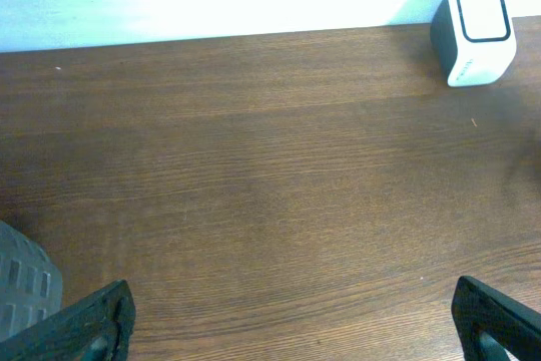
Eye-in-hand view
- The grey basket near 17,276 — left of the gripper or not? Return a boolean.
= True
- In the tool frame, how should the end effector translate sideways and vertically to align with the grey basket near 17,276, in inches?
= 8.8 left and 4.3 down
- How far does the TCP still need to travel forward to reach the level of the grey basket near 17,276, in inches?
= 5.0
